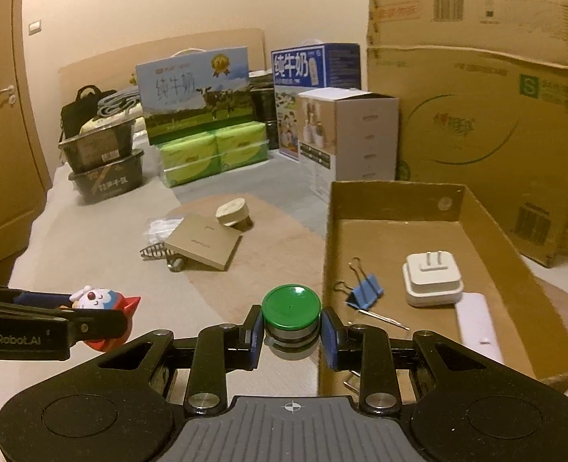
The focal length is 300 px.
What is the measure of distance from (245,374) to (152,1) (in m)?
1.943

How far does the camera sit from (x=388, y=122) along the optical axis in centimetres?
45.8

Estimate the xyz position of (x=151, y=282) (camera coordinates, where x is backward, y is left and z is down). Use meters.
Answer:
(-0.365, 0.174, 0.065)

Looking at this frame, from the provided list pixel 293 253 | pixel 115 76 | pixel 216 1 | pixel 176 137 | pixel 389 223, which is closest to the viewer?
pixel 293 253

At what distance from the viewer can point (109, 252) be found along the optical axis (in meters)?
0.436

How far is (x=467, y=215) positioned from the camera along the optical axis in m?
0.386

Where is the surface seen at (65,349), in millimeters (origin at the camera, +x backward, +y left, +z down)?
(-107, 104, 55)

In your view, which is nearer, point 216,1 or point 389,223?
point 389,223

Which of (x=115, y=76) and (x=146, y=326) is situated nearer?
(x=146, y=326)

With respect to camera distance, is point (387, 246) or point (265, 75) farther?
point (265, 75)

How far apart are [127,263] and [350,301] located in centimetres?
32.2

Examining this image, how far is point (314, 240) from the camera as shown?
418mm

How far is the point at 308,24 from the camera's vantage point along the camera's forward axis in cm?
136.4

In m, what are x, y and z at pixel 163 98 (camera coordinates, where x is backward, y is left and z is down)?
(-0.603, 0.275, -0.302)

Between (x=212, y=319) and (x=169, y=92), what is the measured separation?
0.540 metres

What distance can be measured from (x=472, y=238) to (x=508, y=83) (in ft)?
0.739

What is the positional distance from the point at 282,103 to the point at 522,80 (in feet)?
1.774

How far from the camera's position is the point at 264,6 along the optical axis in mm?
1552

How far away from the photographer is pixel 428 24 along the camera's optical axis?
1.128ft

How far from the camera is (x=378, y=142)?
18.37 inches

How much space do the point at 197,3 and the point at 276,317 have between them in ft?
6.509

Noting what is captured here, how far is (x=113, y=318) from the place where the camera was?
151mm

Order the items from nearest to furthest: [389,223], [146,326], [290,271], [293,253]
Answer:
[146,326] < [290,271] < [293,253] < [389,223]
